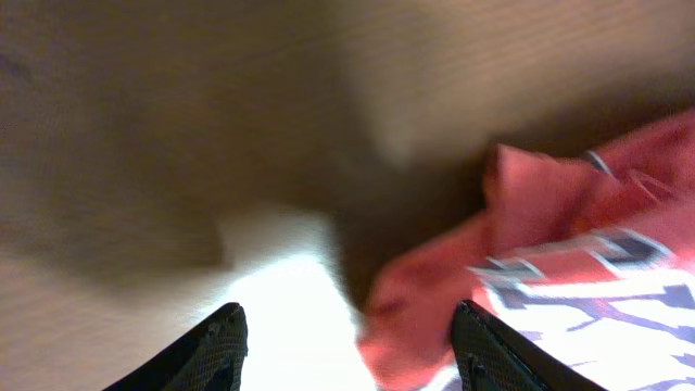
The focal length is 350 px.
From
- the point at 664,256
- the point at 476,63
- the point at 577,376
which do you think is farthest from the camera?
the point at 476,63

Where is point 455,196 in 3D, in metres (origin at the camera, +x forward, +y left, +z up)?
(0.127, -0.038, 0.000)

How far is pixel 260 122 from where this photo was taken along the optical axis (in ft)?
0.346

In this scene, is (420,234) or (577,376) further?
(420,234)

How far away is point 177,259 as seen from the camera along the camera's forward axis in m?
0.108

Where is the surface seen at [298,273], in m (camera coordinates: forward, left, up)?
(0.119, 0.018, -0.026)

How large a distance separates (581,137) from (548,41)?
39 mm

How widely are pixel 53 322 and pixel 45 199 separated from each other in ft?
0.122

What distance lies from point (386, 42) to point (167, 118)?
0.069 metres

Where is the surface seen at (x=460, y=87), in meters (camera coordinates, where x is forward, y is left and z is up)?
(0.120, -0.038, 0.037)

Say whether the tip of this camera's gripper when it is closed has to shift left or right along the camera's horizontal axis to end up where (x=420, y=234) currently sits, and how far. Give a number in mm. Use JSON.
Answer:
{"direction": "right", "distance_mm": 26}

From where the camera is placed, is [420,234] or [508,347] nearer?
[508,347]

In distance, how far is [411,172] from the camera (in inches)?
4.77

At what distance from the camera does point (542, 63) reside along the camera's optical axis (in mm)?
125

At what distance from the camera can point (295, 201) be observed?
0.372ft

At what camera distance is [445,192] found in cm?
12.6

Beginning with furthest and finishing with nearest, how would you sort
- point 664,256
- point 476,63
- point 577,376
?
1. point 476,63
2. point 664,256
3. point 577,376

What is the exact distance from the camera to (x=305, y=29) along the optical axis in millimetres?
103

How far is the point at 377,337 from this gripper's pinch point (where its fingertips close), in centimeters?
2.6

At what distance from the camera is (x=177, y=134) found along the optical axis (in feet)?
0.330

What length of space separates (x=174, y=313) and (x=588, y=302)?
0.420 ft

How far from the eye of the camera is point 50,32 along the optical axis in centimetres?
8.8

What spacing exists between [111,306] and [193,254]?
1.13 inches

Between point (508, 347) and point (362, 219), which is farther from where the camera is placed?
point (362, 219)

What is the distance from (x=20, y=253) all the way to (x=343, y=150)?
0.315 feet

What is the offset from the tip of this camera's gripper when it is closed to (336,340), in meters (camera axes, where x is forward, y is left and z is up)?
(0.032, 0.004, -0.019)

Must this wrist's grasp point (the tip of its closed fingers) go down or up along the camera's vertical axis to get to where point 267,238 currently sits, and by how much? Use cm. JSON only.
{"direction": "up", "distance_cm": 2.0}
